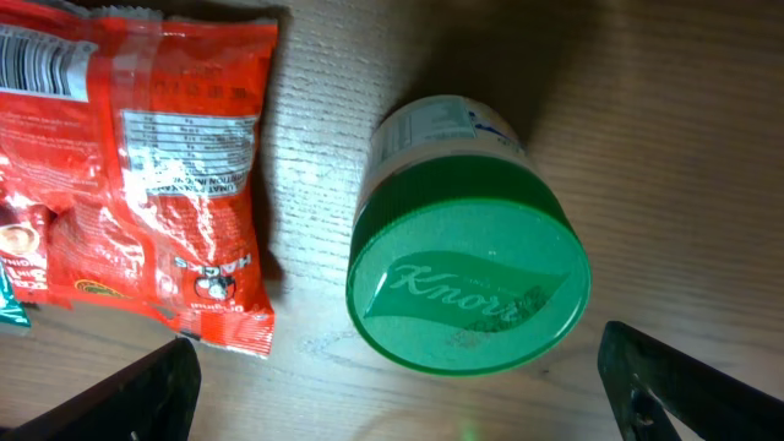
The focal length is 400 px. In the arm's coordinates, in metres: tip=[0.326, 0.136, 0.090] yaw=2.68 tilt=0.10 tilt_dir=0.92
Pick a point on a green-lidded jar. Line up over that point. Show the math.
Green-lidded jar: at (469, 281)
Spot straight below the gripper: (389, 318)
Offset right in the image ≈ 0.020 m
Offset up in the image ≈ 0.013 m
Image right, in the arm's axes = (cos(yaw), sin(yaw)) = (cos(2.68), sin(2.68)) = (-0.895, 0.445)
Image up, in the arm's axes = (-sin(yaw), cos(yaw)) = (-0.445, -0.895)
Move = offset right × image right + offset up × image up = 0.020 × (-0.895, 0.445) + 0.013 × (-0.445, -0.895) = (-0.024, -0.003) m
Goal = tip + move = (0.326, 0.136) + (-0.024, -0.003) = (0.302, 0.133) m
Length of the move = √((-0.024)² + (-0.003)²) = 0.024 m
Lined up to begin with (within 0.02 m)? 0.024 ≥ 0.02, so no
